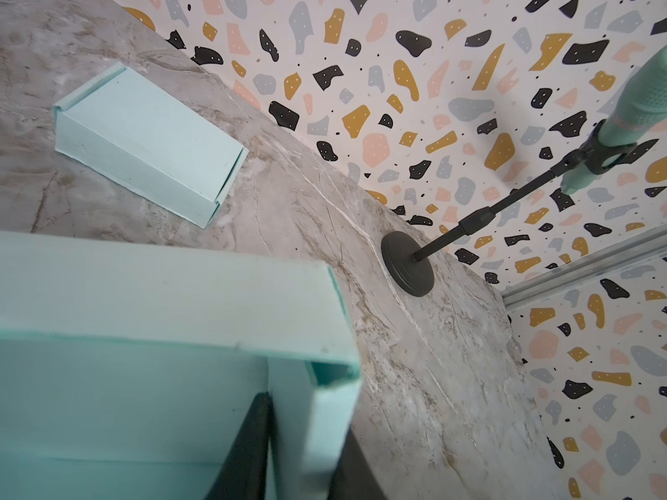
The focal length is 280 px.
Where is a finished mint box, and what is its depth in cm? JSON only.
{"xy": [126, 129], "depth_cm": 26.5}
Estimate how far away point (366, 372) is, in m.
0.34
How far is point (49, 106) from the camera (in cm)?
27.8
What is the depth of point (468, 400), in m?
0.41
